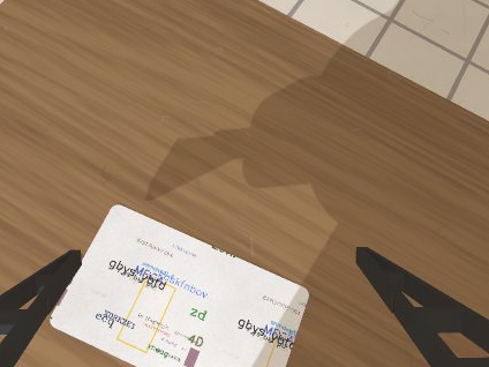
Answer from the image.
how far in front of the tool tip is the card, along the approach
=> Roughly 2.8 centimeters.
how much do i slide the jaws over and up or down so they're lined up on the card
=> 1.2 centimeters to the left and 3.2 centimeters down, roughly.
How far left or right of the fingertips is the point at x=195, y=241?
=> Roughly 0.8 centimeters to the left.
